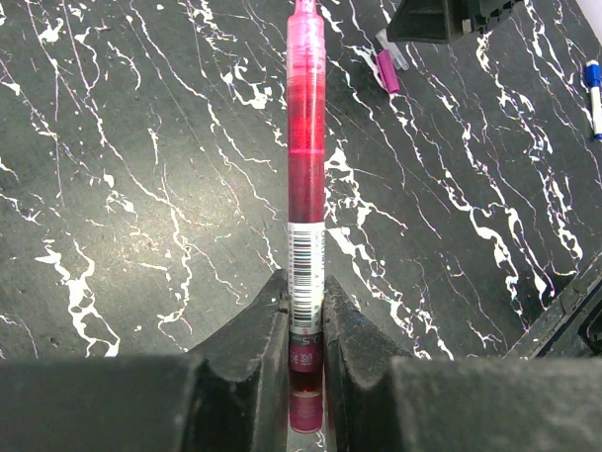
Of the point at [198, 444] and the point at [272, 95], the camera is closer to the point at [198, 444].
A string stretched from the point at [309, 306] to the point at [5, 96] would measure 27.6 cm.
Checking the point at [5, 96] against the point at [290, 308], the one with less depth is the point at [290, 308].
